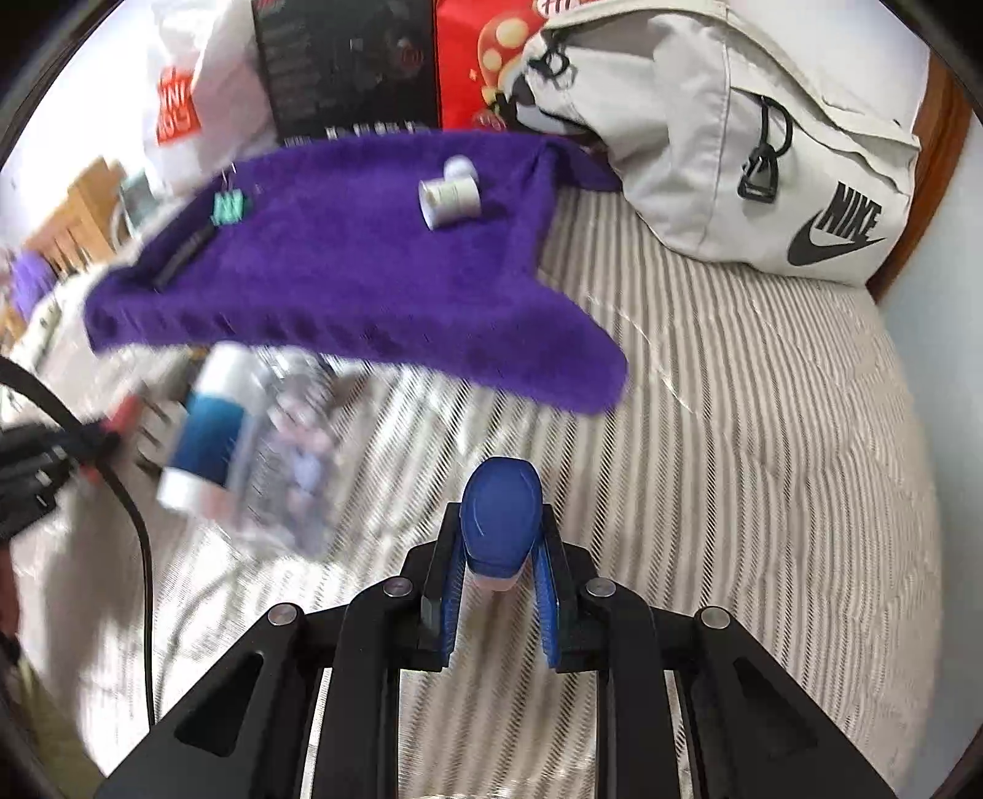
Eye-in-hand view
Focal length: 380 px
how long is the blue cap actually, not in the image
Tell me briefly. Probably 3.2 cm.
Which object lies further away from the lens, the red bag @ (469, 98) or the blue cap? Tell me briefly. The red bag is further.
will need to grip the blue cap, how wide is it
Tell me briefly. 2.0 cm, roughly.
